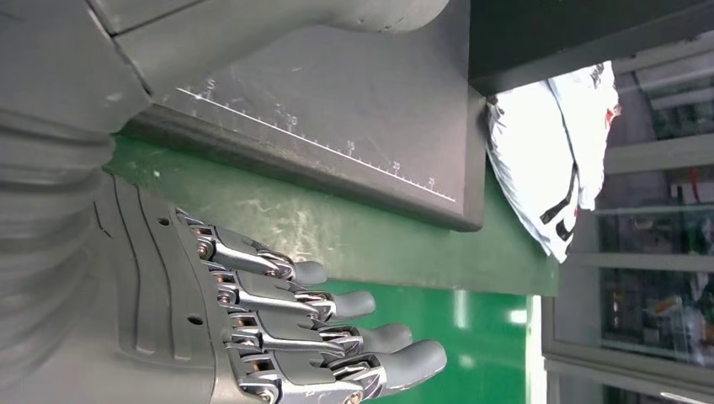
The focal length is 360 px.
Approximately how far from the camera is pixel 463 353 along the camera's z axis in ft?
1.38

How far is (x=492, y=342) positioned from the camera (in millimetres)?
469

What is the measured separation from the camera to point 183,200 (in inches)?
7.90

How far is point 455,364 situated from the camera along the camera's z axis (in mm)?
409

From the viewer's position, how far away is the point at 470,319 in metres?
0.43
